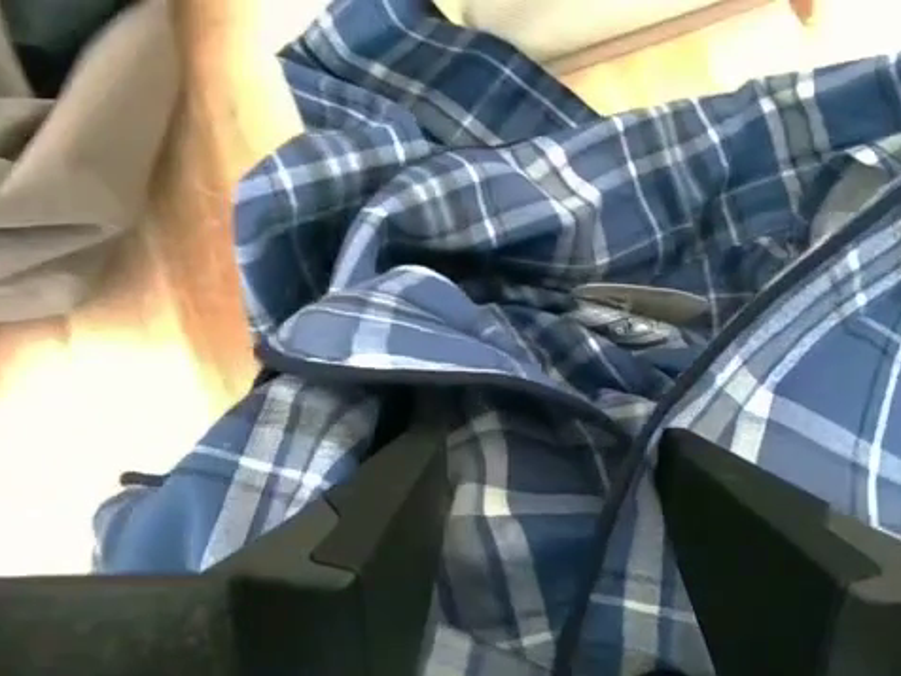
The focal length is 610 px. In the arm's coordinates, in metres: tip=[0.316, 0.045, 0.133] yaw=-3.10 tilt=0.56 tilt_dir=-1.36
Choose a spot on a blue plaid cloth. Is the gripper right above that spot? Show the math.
Blue plaid cloth: at (464, 129)
Going straight down, the gripper lands at: (561, 452)
Gap right in the image ≈ -0.039 m
Gap up in the image ≈ 0.135 m
Image right, in the arm's axes = (cos(yaw), sin(yaw)) = (cos(-3.10), sin(-3.10)) = (-0.999, -0.042)
Image up, in the arm's axes = (-sin(yaw), cos(yaw)) = (0.042, -0.999)
Move = gap right · image right + gap up · image up = -0.039 · (-0.999, -0.042) + 0.135 · (0.042, -0.999) = (0.045, -0.133) m
Goal = tip + move = (0.316, 0.045) + (0.045, -0.133) = (0.361, -0.088) m
Length of the move = √(0.045² + (-0.133)²) = 0.140 m
Lined up (within 0.02 m)? 0.140 ≥ 0.02, so no
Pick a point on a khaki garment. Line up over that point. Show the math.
Khaki garment: at (17, 167)
Going straight down, the gripper lands at: (561, 452)
Gap right in the image ≈ -0.159 m
Gap up in the image ≈ 0.083 m
Image right, in the arm's axes = (cos(yaw), sin(yaw)) = (cos(-3.10), sin(-3.10)) = (-0.999, -0.042)
Image up, in the arm's axes = (-sin(yaw), cos(yaw)) = (0.042, -0.999)
Move = gap right · image right + gap up · image up = -0.159 · (-0.999, -0.042) + 0.083 · (0.042, -0.999) = (0.162, -0.076) m
Goal = tip + move = (0.316, 0.045) + (0.162, -0.076) = (0.478, -0.031) m
Length of the move = √(0.162² + (-0.076)²) = 0.179 m
Already lined up (within 0.02 m)? 0.179 ≥ 0.02, so no
